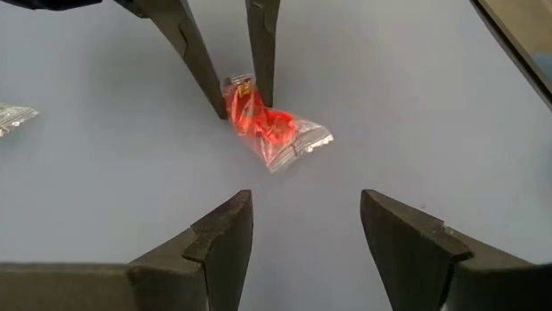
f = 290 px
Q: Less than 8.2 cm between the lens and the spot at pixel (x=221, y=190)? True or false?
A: False.
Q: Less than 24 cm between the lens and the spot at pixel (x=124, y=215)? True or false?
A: True.
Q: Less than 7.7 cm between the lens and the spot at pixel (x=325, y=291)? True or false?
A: False.
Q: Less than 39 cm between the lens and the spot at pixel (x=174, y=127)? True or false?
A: True.
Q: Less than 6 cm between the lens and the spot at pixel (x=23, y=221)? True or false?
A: False.
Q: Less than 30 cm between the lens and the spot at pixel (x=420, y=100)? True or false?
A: True.
